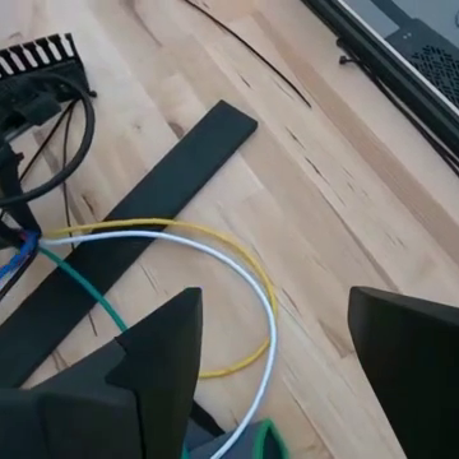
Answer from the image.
Question: Is the black strip @ (0,365) positioned to the left or right of the gripper in this frame?
Answer: left

Question: Along the approach direction, how far must the gripper still advance to reach the black strip @ (0,365)?
Answer: 19 centimeters

